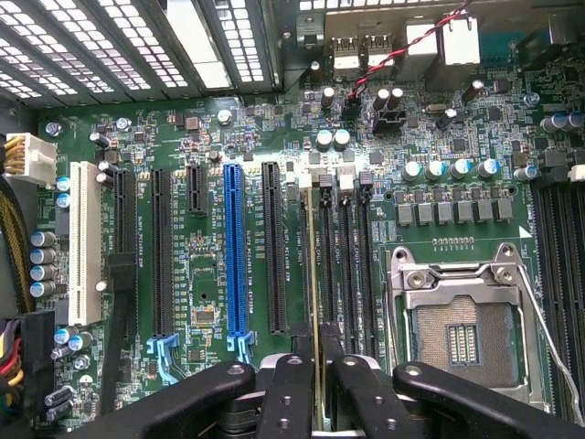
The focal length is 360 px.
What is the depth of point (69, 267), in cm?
20.1
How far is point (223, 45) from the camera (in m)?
0.159
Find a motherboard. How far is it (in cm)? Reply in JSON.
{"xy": [272, 219], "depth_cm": 19.2}
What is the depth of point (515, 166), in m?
0.195
